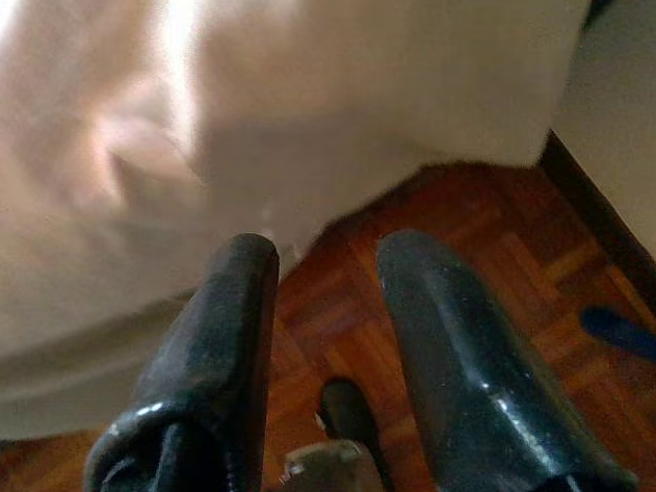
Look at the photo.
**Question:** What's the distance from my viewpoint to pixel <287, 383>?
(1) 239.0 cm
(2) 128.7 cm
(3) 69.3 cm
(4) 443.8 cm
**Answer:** (3)

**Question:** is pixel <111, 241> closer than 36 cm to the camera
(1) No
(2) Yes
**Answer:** (2)

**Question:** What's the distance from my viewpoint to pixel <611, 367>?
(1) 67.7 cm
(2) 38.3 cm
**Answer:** (1)

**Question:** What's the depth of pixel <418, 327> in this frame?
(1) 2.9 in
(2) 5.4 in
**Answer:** (1)

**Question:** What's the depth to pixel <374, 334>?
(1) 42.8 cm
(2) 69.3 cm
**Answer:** (2)

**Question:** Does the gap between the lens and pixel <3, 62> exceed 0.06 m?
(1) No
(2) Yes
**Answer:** (2)

